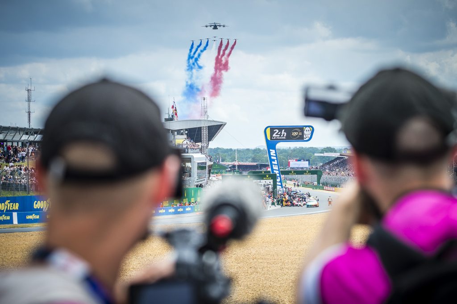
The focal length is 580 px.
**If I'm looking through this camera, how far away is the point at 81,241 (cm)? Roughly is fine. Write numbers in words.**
Ninety-six centimetres.

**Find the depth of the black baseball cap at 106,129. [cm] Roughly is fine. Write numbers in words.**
Ninety-six centimetres.

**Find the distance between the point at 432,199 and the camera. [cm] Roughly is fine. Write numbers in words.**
Ninety-six centimetres.

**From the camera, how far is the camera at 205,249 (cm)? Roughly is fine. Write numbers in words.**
Ninety-seven centimetres.

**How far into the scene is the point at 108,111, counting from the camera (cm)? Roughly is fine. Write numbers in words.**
Ninety-six centimetres.

